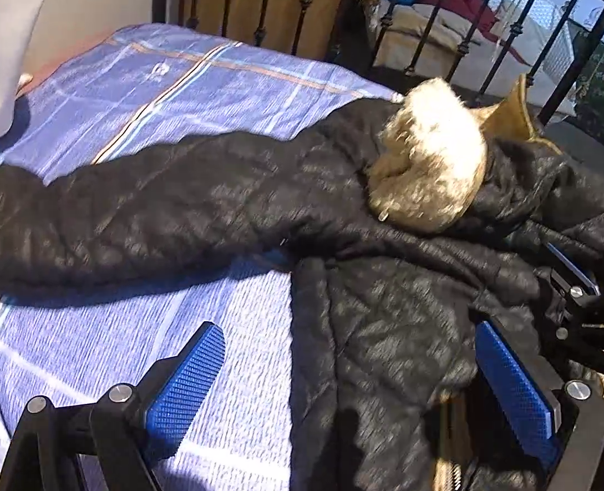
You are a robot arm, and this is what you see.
Operator: From this vantage point, how far off is the spot at (464, 379)? No need to be exact. Reply in plain English.
Robot: The depth at the spot at (464, 379) is 19 centimeters.
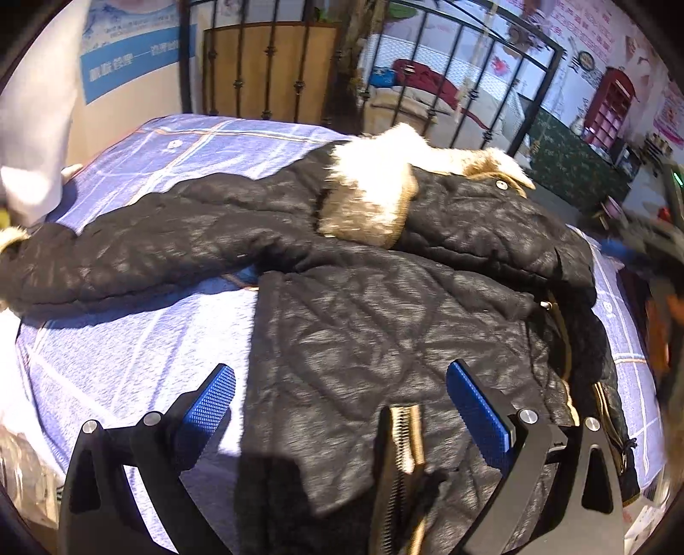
Operator: From this vantage point, how far off is the spot at (412, 95)? No need to be exact. Reply in plain English.
Robot: The depth at the spot at (412, 95) is 113 centimeters.
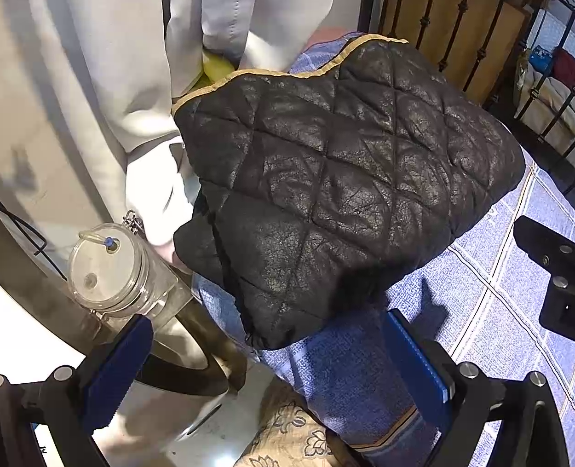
Operator: From this vantage point, how far off is the spot at (407, 338)? No need to be exact. Reply in plain English.
Robot: The depth at the spot at (407, 338) is 9 centimeters.
